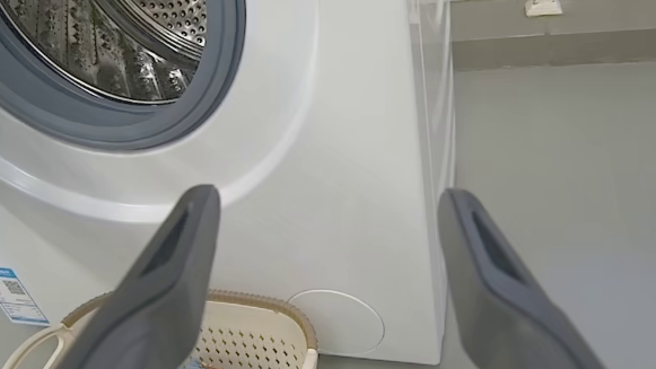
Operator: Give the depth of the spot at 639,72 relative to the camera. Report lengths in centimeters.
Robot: roughly 104.6 centimeters
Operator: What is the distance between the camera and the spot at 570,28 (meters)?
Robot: roughly 1.088 meters
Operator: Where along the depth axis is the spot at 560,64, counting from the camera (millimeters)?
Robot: roughly 1112 millimeters
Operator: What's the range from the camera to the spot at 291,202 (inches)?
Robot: roughly 19.5 inches
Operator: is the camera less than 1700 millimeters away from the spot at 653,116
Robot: yes
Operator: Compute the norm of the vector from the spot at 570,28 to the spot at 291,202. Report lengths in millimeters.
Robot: roughly 854 millimeters
